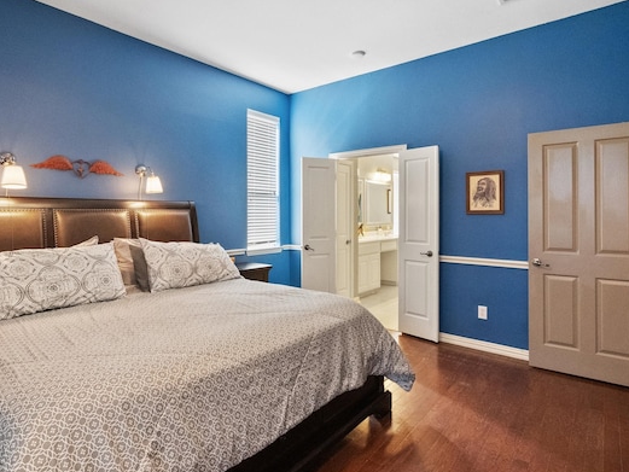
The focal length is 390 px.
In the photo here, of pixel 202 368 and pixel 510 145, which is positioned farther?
pixel 510 145

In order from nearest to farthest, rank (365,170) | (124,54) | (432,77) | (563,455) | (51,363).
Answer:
(51,363)
(563,455)
(124,54)
(432,77)
(365,170)

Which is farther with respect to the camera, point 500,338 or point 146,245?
point 500,338

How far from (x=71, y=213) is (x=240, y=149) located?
2.09 meters

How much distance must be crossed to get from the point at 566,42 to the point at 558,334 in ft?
8.11

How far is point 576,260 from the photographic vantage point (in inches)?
127

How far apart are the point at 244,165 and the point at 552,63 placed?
3.21m

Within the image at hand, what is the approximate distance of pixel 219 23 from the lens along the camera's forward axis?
131 inches

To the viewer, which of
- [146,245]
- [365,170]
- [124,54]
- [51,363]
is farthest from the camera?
[365,170]

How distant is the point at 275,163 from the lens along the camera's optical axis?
17.0ft

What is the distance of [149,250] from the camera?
2901 mm

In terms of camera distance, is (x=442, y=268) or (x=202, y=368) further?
(x=442, y=268)

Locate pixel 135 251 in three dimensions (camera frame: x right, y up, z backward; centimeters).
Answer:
(-139, -12, -299)

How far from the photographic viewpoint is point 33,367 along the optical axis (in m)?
1.38

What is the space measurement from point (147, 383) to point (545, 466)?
2.06 m

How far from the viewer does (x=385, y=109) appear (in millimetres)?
4461

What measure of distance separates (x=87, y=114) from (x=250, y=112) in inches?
77.4

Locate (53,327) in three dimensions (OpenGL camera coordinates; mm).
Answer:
(-1276, -448, -1872)

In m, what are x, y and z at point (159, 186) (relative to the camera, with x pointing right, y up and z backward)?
(-1.45, 0.46, -3.61)

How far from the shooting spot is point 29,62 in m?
2.88

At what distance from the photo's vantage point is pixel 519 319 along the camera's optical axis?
365 centimetres

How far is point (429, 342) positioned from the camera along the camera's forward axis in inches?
161

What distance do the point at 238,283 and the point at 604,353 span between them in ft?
9.65
